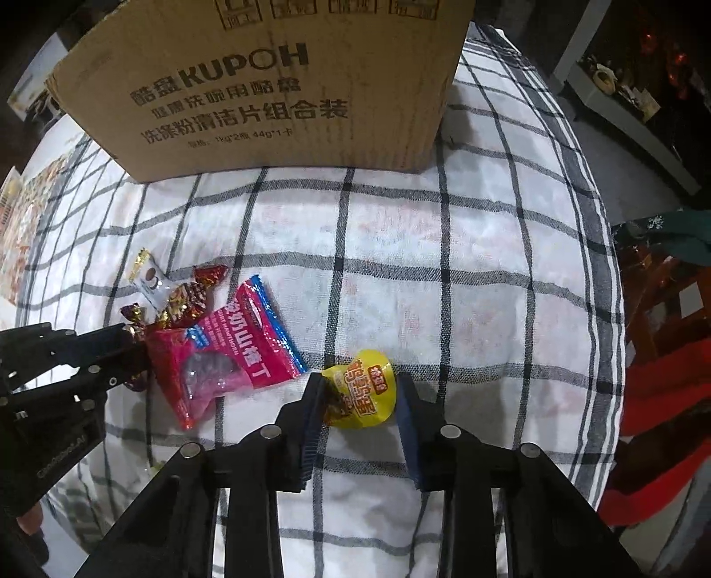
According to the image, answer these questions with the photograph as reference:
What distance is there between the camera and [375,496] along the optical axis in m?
0.123

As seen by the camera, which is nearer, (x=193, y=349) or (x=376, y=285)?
(x=193, y=349)

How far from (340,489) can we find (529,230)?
0.648ft

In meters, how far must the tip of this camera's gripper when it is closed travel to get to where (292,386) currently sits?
0.037

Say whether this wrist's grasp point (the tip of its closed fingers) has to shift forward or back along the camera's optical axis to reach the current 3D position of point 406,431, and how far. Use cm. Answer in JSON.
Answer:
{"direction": "back", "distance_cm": 3.9}

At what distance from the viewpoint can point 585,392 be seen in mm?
131

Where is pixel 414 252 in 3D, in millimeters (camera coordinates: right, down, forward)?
(31, -30, 150)

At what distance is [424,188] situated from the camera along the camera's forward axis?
0.523 feet

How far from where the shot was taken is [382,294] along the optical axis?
0.478 ft

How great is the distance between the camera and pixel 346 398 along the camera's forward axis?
0.119 metres

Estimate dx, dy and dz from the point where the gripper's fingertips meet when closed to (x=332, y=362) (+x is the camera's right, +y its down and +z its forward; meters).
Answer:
(-0.015, -0.008, 0.009)

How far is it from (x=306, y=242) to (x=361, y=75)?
9.6 centimetres

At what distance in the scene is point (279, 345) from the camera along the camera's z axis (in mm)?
131

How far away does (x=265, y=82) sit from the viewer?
0.293 feet

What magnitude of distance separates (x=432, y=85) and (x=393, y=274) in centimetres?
10.0

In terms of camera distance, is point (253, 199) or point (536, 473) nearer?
point (536, 473)

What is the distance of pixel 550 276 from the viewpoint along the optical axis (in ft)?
0.483

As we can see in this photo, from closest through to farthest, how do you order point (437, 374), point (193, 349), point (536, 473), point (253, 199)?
point (536, 473) → point (193, 349) → point (437, 374) → point (253, 199)

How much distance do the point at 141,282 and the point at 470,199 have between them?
0.224 m

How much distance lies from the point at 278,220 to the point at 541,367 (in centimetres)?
18.3

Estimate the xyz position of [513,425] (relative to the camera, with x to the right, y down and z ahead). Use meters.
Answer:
(0.089, 0.069, 0.130)

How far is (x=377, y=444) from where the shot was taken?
0.129 metres

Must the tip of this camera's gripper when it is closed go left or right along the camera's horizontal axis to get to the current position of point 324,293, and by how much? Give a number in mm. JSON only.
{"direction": "left", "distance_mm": 20}

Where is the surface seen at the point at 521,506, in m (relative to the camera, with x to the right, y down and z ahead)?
(0.041, 0.051, 0.046)

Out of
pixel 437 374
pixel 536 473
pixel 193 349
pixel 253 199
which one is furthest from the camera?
pixel 253 199

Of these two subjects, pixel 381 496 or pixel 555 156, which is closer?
pixel 381 496
